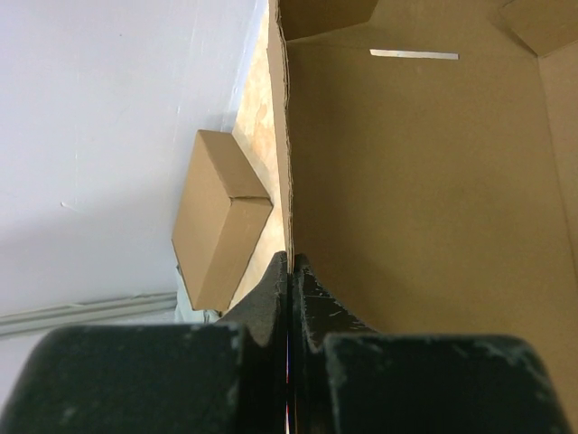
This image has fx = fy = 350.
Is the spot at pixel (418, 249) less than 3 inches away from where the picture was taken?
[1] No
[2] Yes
1

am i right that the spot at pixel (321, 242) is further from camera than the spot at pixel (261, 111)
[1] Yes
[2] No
2

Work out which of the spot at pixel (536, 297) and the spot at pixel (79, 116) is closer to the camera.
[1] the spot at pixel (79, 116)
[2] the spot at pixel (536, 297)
2

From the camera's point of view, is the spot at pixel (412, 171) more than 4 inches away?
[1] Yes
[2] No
1

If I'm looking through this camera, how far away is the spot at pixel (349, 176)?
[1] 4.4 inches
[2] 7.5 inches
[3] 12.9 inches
2

